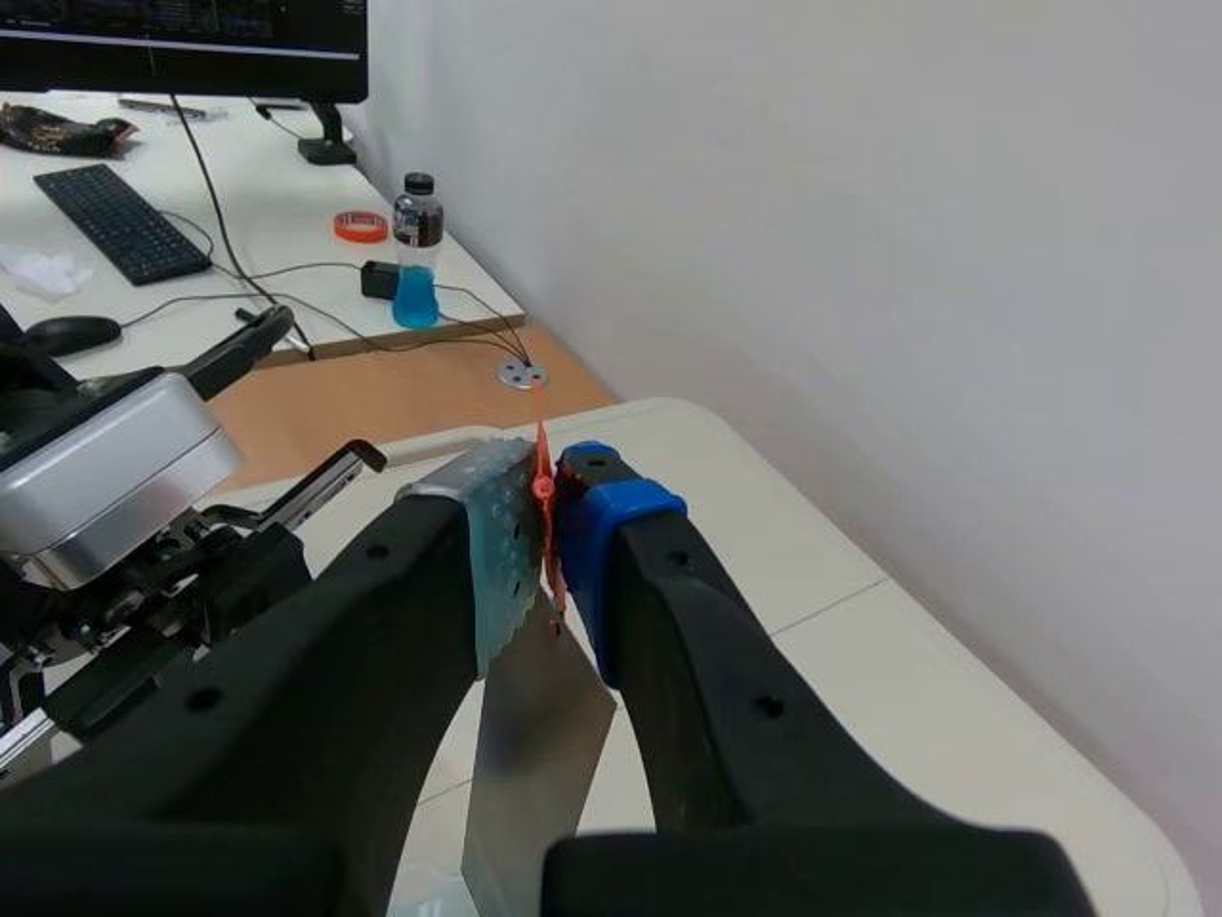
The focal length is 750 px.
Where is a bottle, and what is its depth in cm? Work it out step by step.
Pixel: (417, 209)
Opposite edges: (416, 329), (419, 172)
Size in the image = √((419 - 416)² + (329 - 172)²) = 157 px
Physical size ≈ 22.9 cm
Depth = focal length × physical size / size in the image = 750 × 22.9 / 157 = 109.4 cm
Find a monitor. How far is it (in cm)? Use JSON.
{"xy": [281, 48], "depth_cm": 123.8}
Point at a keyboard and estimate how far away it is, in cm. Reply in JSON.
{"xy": [149, 253], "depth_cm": 111.7}
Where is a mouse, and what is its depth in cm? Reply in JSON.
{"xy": [65, 335], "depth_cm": 92.3}
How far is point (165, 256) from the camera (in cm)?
111.5
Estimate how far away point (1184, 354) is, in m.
0.517
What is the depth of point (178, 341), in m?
0.988
